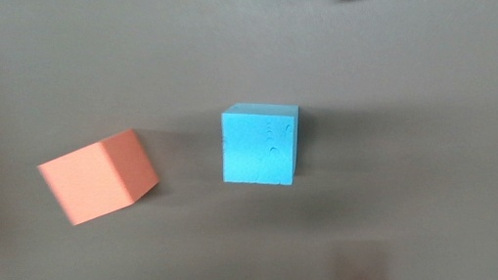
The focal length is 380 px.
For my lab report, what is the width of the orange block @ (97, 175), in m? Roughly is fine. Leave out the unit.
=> 0.06
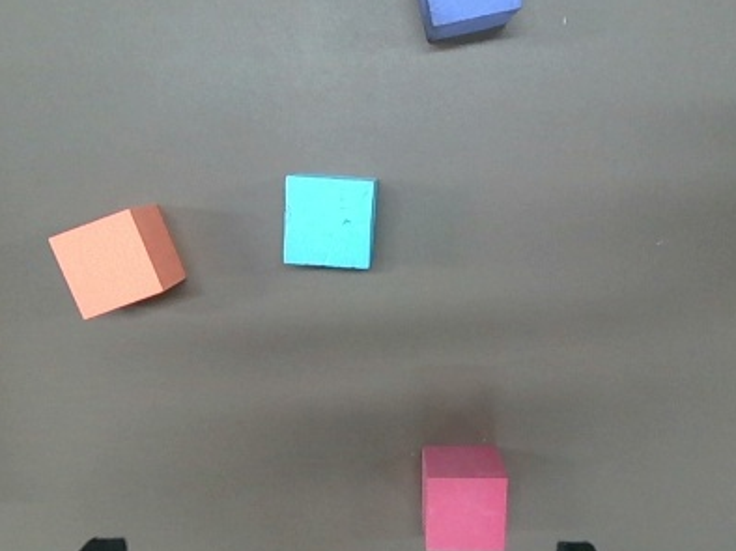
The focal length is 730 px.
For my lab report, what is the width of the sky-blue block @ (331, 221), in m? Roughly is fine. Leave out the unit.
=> 0.06
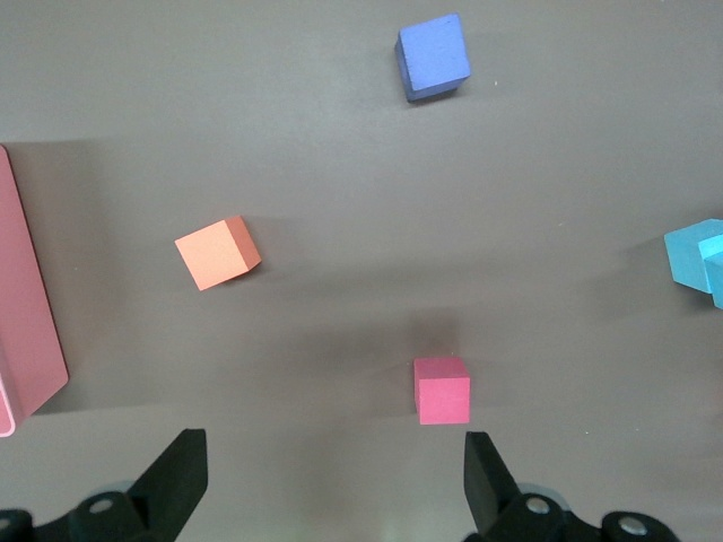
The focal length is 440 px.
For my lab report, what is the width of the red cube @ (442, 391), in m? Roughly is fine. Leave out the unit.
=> 0.06
